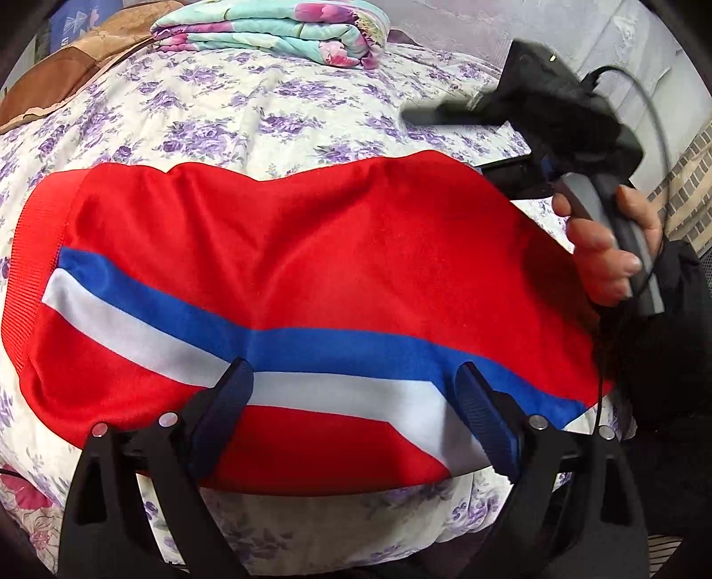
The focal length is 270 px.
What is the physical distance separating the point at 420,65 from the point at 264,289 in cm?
73.8

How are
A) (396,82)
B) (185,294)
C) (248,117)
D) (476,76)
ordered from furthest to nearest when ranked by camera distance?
(476,76), (396,82), (248,117), (185,294)

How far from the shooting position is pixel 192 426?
0.064 meters

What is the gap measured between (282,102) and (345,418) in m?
0.276

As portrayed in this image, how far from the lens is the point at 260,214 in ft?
0.386

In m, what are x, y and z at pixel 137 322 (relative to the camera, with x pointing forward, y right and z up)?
(0.075, -0.078, -0.011)

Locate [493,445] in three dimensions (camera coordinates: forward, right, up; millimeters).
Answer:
(69, 44, -48)

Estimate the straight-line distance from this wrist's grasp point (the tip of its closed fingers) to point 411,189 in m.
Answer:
0.102

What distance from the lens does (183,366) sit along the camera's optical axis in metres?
0.086

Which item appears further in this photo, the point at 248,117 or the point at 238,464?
the point at 248,117

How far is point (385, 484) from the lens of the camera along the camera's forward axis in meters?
0.089

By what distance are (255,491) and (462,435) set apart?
0.091 metres

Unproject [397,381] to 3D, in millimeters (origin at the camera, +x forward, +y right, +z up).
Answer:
(108, 18, -37)

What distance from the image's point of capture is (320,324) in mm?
111

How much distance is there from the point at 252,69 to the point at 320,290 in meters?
0.342

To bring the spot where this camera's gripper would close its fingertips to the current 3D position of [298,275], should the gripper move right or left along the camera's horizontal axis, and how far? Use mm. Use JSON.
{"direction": "left", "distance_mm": 24}

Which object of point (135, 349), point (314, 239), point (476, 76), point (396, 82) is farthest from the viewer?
point (476, 76)

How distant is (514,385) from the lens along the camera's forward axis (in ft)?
0.407

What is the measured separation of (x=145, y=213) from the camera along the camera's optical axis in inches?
3.41

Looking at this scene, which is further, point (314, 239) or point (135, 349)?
point (314, 239)

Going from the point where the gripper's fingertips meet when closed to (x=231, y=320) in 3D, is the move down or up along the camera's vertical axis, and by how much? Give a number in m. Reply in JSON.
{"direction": "up", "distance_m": 0.023}

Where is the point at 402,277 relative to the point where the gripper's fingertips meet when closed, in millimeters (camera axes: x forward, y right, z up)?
(2, 24, 42)

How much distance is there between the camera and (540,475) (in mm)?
43

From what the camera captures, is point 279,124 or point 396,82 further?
point 396,82

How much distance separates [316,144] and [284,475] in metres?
0.216

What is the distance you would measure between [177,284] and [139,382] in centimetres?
4.1

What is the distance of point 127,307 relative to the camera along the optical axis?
0.074m
